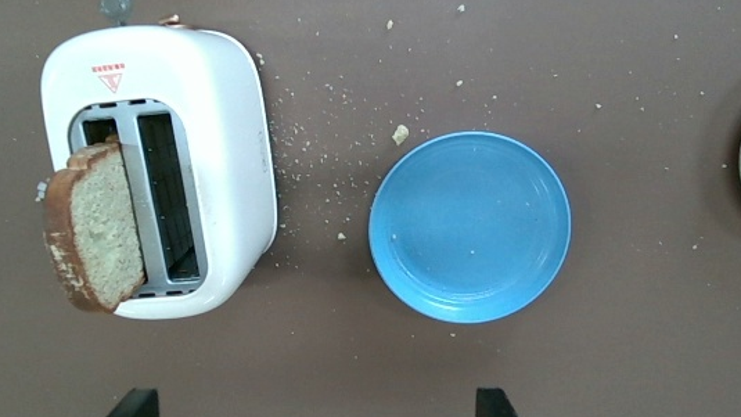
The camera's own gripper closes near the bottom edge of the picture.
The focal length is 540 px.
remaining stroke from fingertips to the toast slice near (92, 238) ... 18.4 cm
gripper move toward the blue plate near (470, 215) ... 12.8 cm to the right, 1.0 cm up, 38.3 cm forward
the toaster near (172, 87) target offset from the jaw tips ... 11.6 cm to the left, 11.9 cm up, 22.0 cm forward
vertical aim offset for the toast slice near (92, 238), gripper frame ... 1.9 cm up
